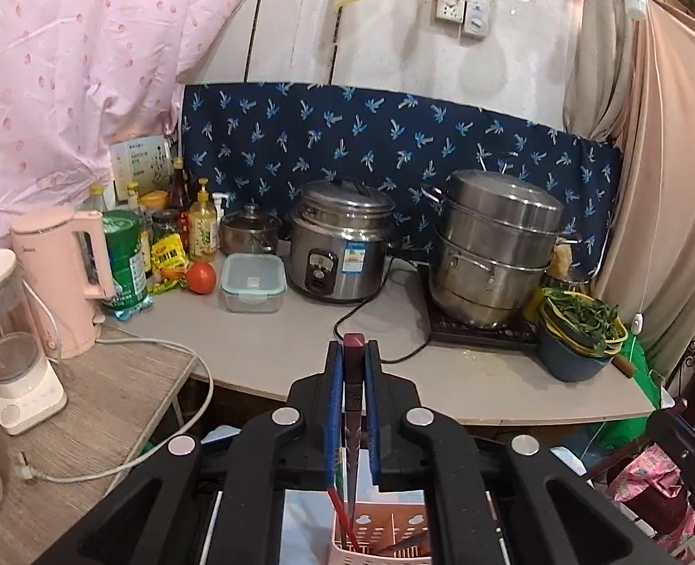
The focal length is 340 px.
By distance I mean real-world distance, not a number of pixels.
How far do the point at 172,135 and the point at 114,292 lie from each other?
0.692 m

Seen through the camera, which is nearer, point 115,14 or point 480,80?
point 115,14

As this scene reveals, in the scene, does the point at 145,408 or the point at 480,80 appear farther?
the point at 480,80

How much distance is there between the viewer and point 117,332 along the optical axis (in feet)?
1.801

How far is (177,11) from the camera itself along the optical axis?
59.6cm

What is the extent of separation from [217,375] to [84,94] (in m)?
0.692

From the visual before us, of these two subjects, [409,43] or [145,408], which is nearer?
[145,408]

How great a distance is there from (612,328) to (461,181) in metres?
0.485

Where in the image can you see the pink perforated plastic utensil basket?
(380, 561)

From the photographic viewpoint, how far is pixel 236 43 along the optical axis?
0.886 m

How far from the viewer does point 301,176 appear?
993 millimetres

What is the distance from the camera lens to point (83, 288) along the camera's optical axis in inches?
18.24

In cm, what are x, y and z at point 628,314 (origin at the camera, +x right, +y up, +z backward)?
(99.5, -13.4, -89.8)

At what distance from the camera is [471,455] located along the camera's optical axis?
0.064 metres

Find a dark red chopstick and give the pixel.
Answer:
[353,434]

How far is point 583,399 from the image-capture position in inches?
23.49

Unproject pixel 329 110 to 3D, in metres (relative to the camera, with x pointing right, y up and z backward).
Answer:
(-0.054, 0.486, -0.880)

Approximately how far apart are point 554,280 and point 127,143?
122.4 cm

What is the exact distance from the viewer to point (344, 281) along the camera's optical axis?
0.790 meters
